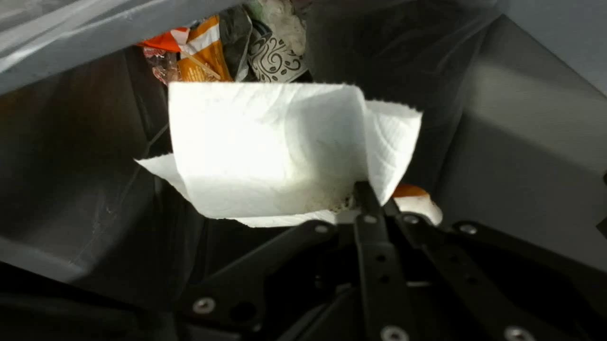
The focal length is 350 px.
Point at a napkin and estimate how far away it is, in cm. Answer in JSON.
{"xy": [265, 146], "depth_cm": 16.5}
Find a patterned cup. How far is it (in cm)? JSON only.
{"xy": [278, 59], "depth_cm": 44.0}
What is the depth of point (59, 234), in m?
0.282
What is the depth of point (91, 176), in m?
0.318
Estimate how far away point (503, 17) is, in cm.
24.2
